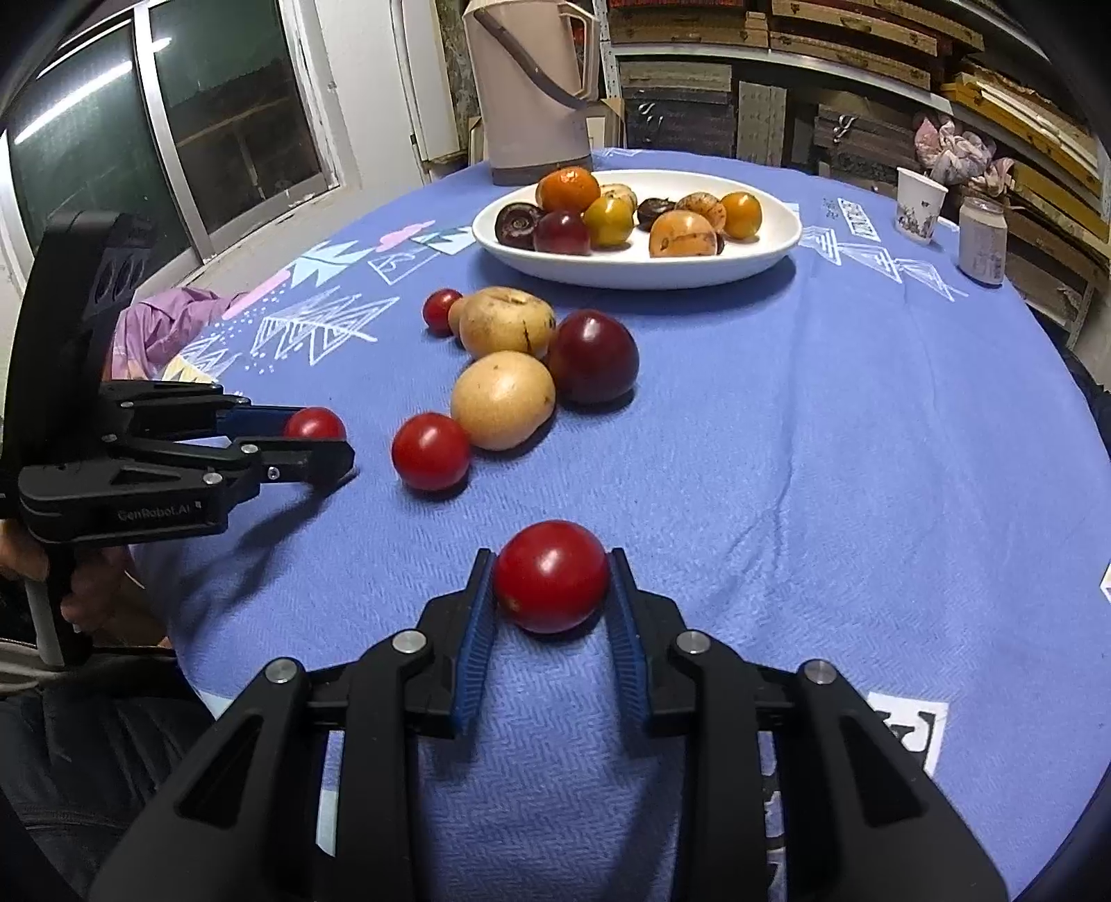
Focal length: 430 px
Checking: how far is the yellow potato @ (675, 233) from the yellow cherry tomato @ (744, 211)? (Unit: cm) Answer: around 10.5cm
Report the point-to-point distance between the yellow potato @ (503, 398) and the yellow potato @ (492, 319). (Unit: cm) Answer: around 4.8cm
